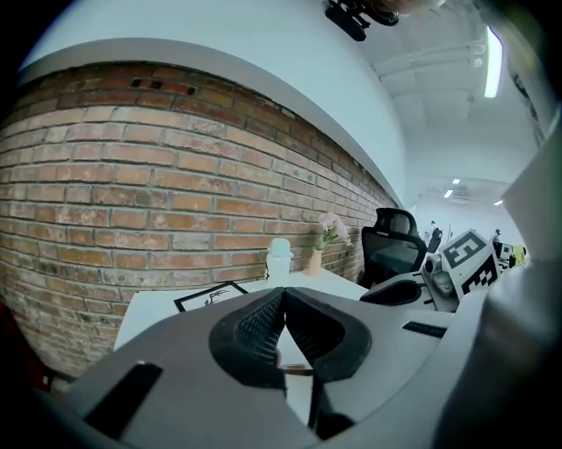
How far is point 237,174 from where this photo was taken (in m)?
0.39

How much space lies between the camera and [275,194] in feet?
1.59

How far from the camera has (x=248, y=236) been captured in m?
0.45

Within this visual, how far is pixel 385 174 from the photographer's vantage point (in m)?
0.83

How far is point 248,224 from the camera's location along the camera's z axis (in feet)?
1.45

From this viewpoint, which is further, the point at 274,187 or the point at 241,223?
the point at 274,187

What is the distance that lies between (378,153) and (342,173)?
12.26 inches

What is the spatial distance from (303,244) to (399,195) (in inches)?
62.68

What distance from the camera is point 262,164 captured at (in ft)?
1.43

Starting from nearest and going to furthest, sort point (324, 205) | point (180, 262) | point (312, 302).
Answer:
point (312, 302)
point (180, 262)
point (324, 205)

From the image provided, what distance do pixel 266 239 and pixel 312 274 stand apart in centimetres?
27.7

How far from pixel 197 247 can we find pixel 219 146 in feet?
1.03

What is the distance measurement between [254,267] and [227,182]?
30.8 cm

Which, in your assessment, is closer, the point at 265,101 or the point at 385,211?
the point at 265,101

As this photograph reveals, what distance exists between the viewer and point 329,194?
0.67 meters

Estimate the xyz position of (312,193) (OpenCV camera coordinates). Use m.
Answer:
(0.141, -0.139, 0.595)

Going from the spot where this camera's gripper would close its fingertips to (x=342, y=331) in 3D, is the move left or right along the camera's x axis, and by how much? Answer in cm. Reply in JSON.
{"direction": "right", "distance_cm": 2.0}

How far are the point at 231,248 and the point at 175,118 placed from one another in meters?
0.43

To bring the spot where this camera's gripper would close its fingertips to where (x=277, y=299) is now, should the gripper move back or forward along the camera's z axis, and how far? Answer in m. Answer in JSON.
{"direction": "back", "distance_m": 0.024}

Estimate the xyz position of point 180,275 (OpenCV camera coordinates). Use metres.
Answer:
(-0.305, 0.159, 0.328)

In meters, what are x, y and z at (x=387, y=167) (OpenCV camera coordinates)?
(0.834, -0.438, 0.836)

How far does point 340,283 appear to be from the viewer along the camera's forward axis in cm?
53.1

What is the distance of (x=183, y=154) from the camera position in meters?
0.29

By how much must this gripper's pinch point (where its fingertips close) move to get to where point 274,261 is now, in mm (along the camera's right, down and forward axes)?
(-31, 70, 306)

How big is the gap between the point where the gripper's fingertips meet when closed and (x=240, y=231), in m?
0.35

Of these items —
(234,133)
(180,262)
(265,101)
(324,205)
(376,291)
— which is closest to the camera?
(376,291)

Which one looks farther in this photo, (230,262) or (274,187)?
(274,187)
